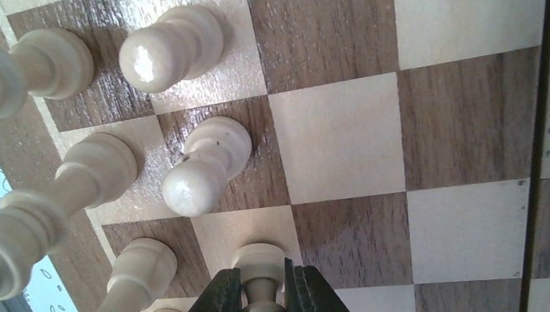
In this image, is point (116, 137) over 50 mm away from the camera?

yes

Measure point (47, 47) to point (263, 255), straight line. Measure in mm. Tell me briefly.

I'd say 74 mm.

Report the depth value at point (127, 125). Measure in mm. Tell me briefly.

Approximately 94 mm.

Report the depth value at point (263, 255). Measure in mm. Tell me briefly.

I'd say 100 mm.

